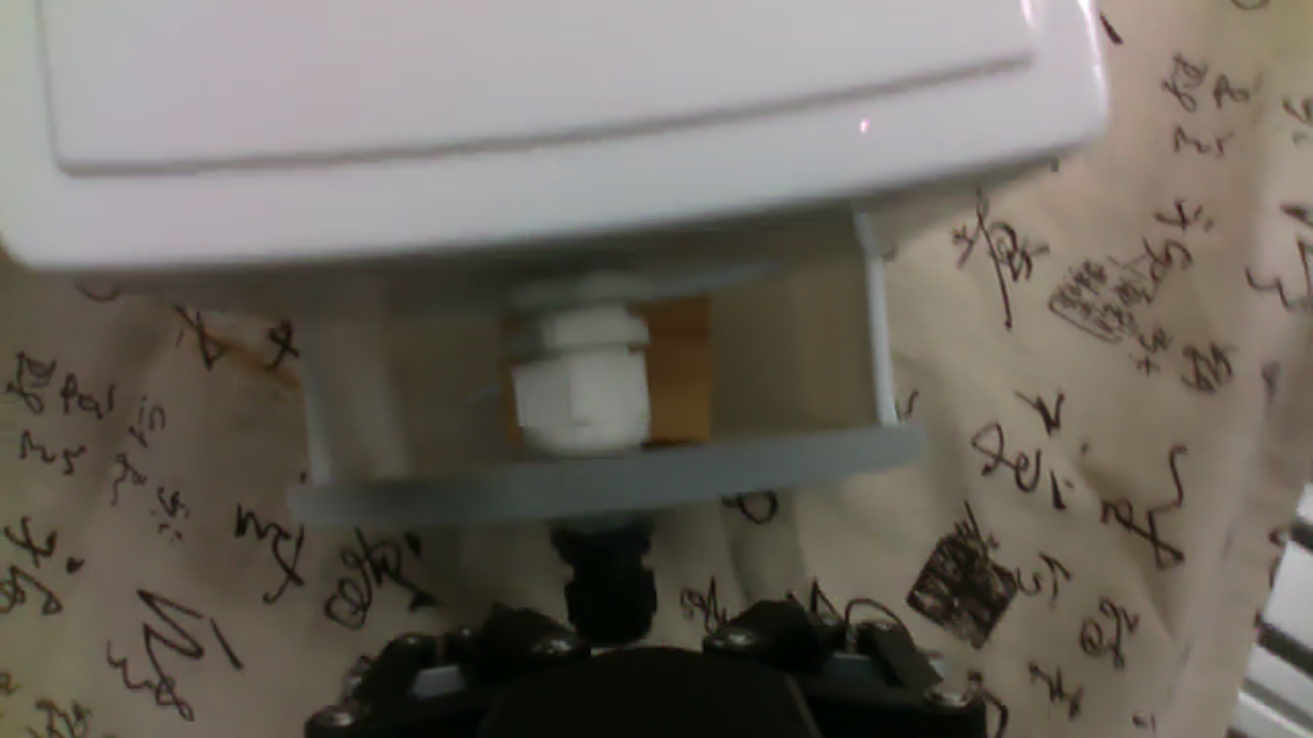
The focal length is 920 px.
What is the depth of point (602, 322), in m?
0.170
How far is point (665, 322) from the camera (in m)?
0.270
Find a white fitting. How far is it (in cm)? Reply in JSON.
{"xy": [581, 380], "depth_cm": 16.9}
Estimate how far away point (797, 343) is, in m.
0.333
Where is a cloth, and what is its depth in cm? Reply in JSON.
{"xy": [1063, 552], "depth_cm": 32.6}
